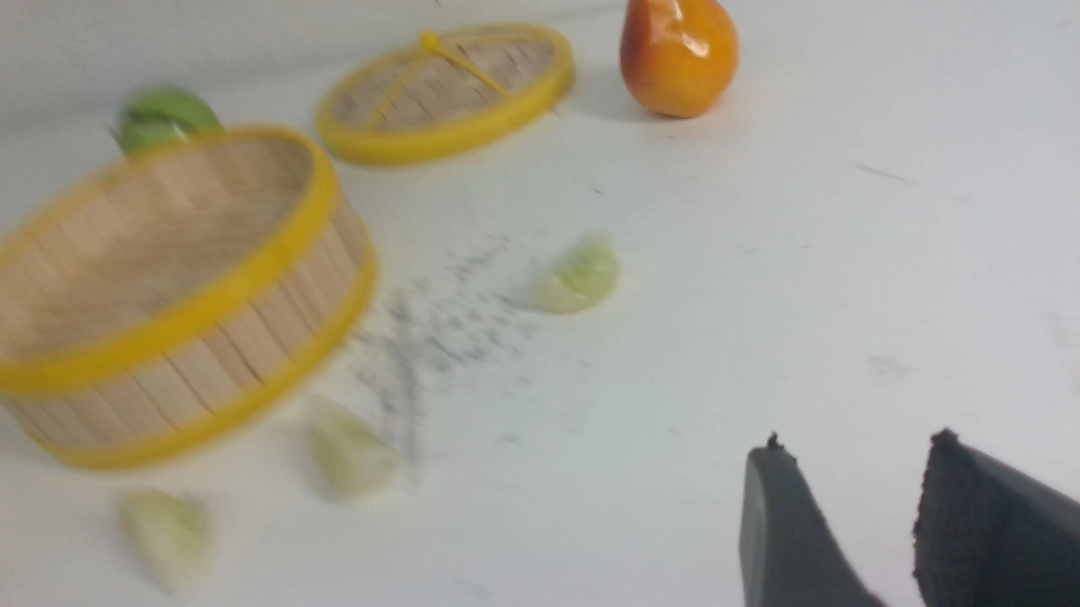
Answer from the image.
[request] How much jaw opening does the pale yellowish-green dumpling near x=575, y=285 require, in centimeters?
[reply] about 3.0cm
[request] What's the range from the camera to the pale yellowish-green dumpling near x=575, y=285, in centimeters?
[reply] about 38.2cm
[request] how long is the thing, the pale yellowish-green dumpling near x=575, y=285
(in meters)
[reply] about 0.047m
